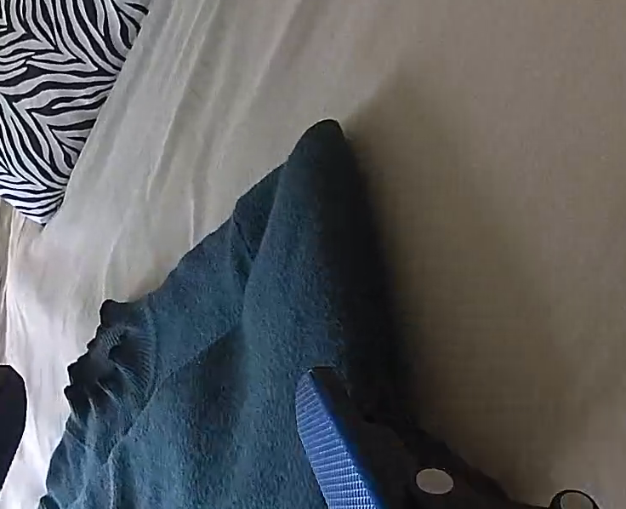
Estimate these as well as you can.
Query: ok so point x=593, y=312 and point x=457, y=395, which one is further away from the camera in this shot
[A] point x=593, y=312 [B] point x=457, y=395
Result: B
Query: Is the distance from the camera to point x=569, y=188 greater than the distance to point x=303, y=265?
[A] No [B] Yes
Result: A
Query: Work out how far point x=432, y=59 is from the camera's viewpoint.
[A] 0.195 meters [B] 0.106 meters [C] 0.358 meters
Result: A
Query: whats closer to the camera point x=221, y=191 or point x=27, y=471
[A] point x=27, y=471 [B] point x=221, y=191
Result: B
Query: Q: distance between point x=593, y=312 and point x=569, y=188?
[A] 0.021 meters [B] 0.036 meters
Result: B
